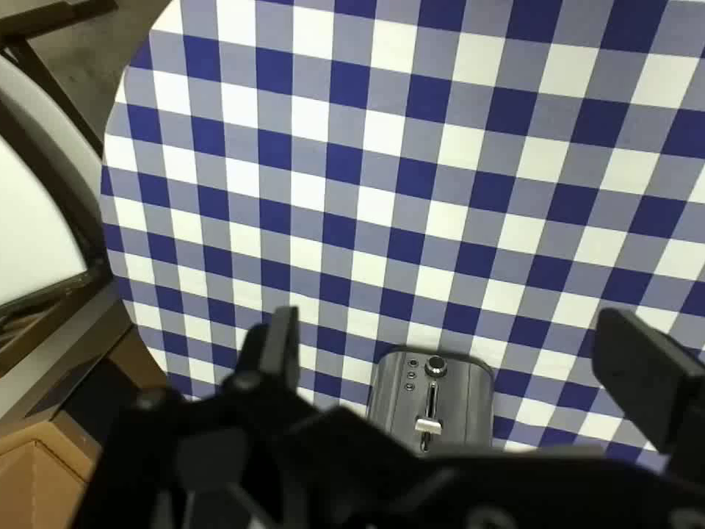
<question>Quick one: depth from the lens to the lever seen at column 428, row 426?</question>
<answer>57.5 centimetres</answer>
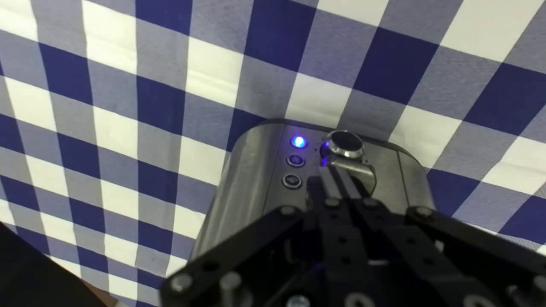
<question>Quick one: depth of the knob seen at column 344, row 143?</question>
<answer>19.2 centimetres</answer>
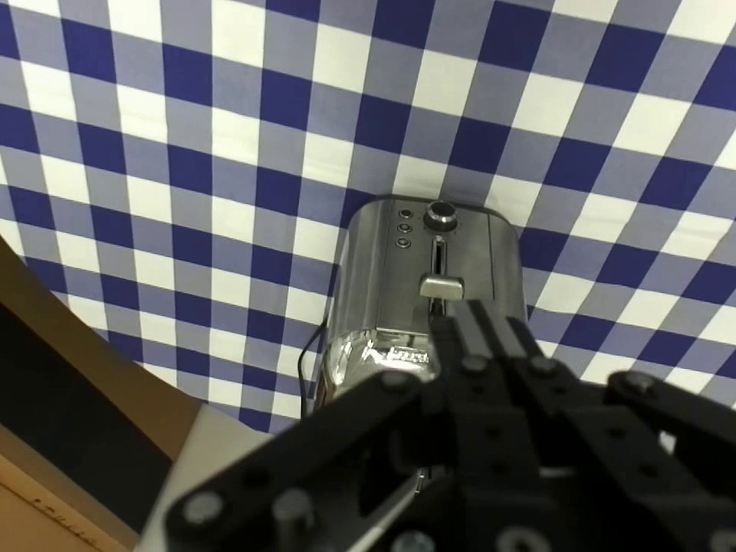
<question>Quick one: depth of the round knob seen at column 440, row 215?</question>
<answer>43.9 centimetres</answer>
